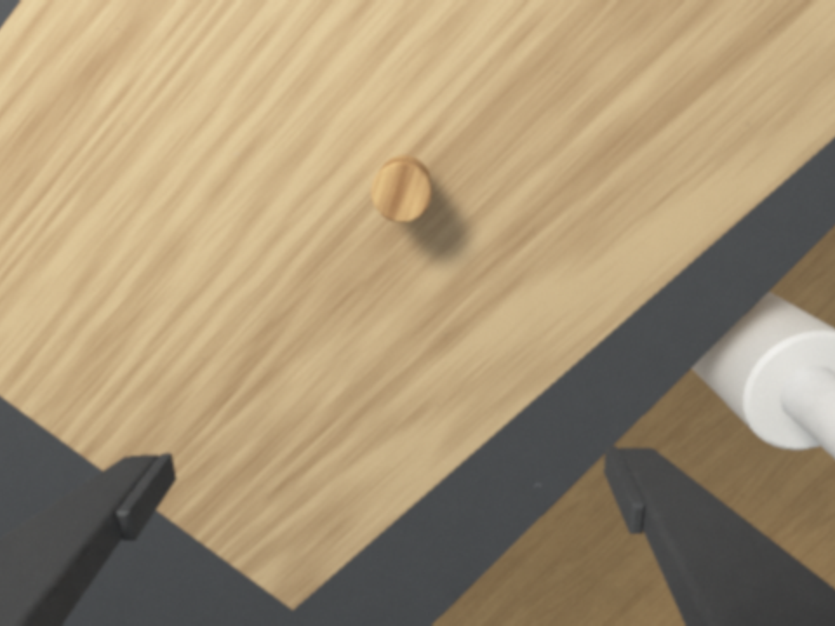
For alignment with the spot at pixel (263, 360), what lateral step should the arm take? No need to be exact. Left 11 centimetres.
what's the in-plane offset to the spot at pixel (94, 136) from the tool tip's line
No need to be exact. Left 20 centimetres, up 3 centimetres.
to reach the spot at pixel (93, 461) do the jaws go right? No.
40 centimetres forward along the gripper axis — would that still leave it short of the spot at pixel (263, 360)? No.
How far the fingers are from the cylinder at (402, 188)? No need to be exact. About 27 centimetres.
